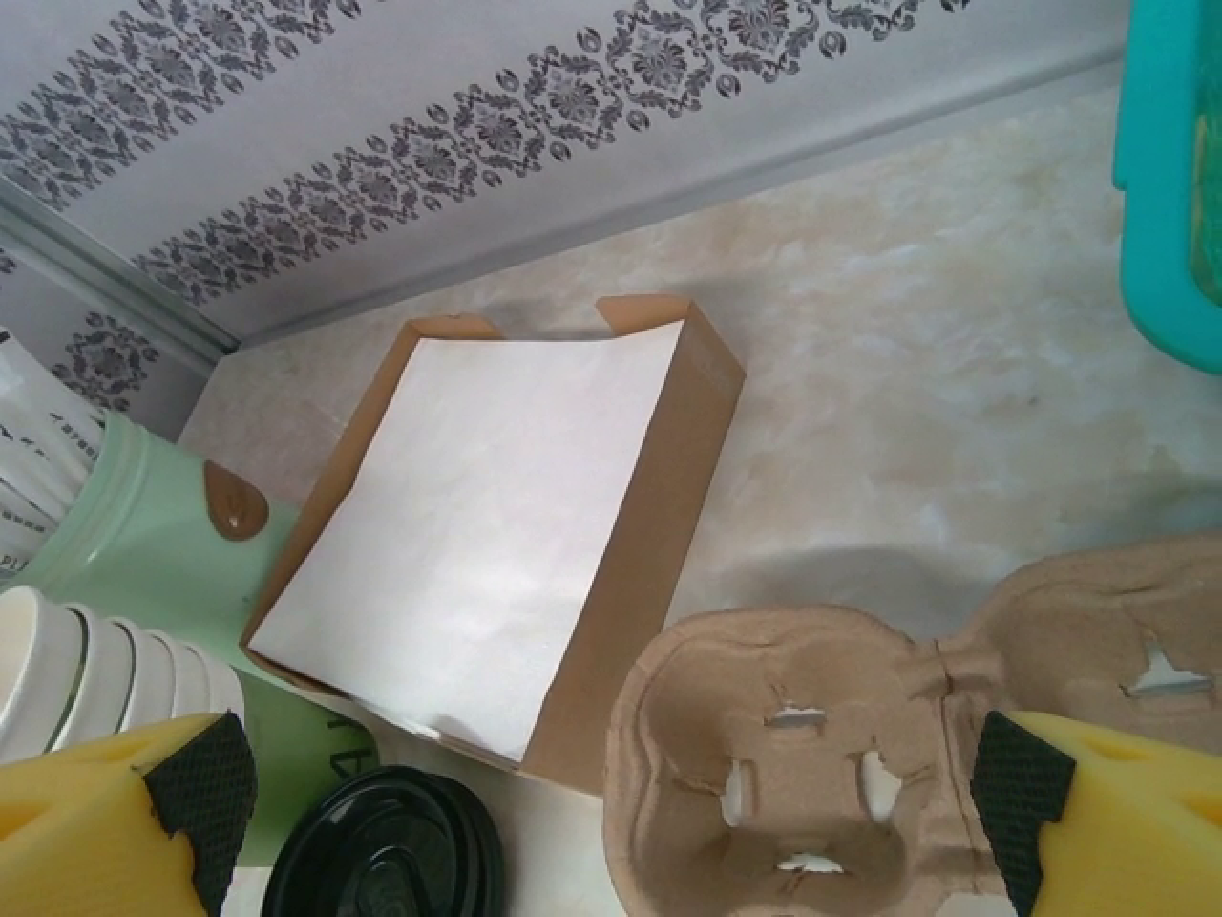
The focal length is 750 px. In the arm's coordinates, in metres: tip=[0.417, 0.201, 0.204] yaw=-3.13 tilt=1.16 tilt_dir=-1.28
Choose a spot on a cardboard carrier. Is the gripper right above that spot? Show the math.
Cardboard carrier: pixel (764, 669)
Spot straight below the gripper: (919, 883)
Gap right in the image ≈ -0.036 m
Gap up in the image ≈ 0.067 m
Image right, in the arm's axes = (cos(yaw), sin(yaw)) = (cos(-3.13), sin(-3.13)) = (-1.000, -0.012)
Image up, in the arm's axes = (-sin(yaw), cos(yaw)) = (0.012, -1.000)
Move = gap right × image right + gap up × image up = -0.036 × (-1.000, -0.012) + 0.067 × (0.012, -1.000) = (0.037, -0.067) m
Target = tip + move = (0.417, 0.201) + (0.037, -0.067) = (0.454, 0.134) m
Distance to move = √(0.037² + (-0.067)²) = 0.077 m
Lined up (within 0.02 m)? 0.077 ≥ 0.02, so no
